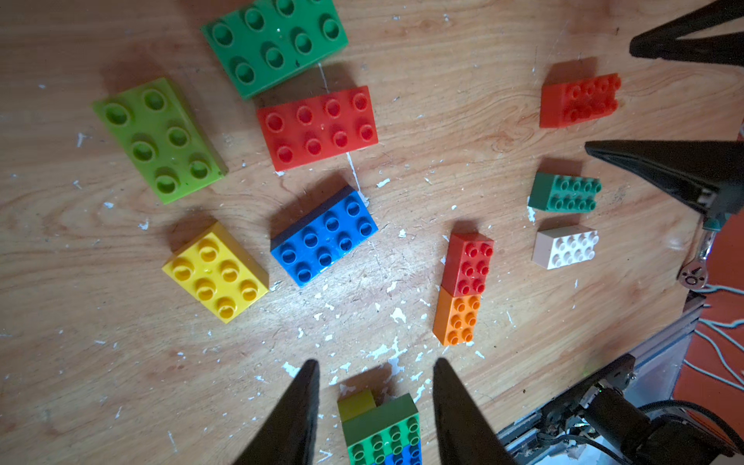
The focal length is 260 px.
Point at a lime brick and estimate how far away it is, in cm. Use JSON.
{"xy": [159, 138], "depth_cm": 12.4}
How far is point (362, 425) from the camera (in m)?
0.22
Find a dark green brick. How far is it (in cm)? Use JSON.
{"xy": [276, 44], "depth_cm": 12.9}
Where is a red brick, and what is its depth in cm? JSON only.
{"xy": [317, 126], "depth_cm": 14.7}
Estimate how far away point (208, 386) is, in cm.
19.0
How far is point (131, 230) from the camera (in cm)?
14.7
